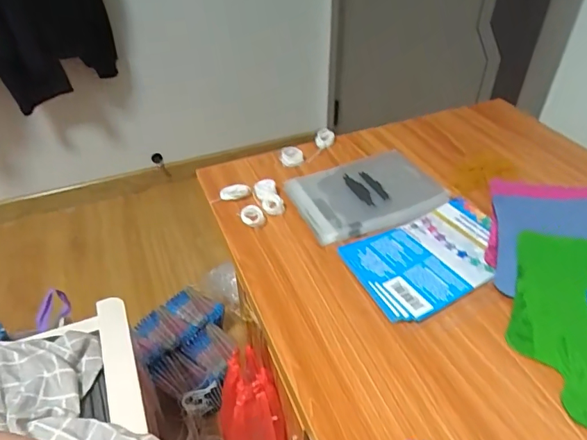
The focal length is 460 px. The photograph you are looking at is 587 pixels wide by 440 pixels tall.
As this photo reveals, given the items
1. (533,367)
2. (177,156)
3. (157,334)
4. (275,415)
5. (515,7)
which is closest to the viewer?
(533,367)

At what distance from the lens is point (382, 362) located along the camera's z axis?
422 millimetres

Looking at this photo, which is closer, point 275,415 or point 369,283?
point 369,283

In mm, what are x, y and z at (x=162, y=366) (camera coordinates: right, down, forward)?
(-338, 378, 1178)

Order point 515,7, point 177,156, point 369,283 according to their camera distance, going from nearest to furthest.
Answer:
1. point 369,283
2. point 515,7
3. point 177,156

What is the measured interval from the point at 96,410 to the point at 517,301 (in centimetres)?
69.4

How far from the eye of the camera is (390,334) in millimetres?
443

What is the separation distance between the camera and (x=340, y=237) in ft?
1.810

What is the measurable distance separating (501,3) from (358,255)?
0.887 meters

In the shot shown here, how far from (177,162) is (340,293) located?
1.626 meters

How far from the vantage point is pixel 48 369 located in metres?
0.779

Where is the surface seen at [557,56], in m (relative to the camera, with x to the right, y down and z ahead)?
(0.552, -0.342, 0.951)

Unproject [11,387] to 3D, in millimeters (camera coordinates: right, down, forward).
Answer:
(-474, 282, 765)

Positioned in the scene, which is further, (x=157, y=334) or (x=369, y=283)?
(x=157, y=334)

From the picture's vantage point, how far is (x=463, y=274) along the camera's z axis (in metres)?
0.497

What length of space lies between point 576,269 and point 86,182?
1796 mm

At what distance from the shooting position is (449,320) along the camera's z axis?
0.449 m

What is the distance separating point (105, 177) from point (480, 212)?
171.3cm

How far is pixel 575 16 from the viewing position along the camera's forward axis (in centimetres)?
89.4

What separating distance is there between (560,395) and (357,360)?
0.575 ft

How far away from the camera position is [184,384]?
1.160 m

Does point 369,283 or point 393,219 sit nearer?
point 369,283

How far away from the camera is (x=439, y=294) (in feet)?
1.568
